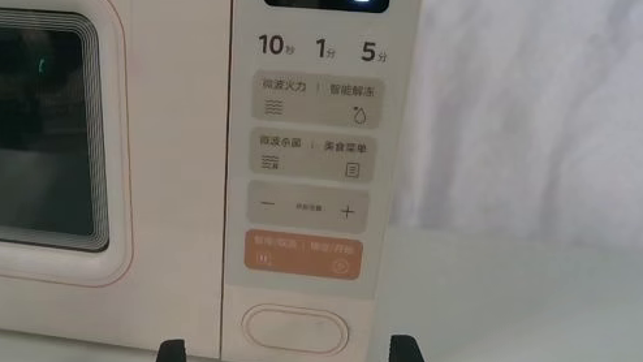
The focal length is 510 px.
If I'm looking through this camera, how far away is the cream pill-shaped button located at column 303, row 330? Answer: The camera is 10.8in from the cream pill-shaped button located at column 303, row 330.
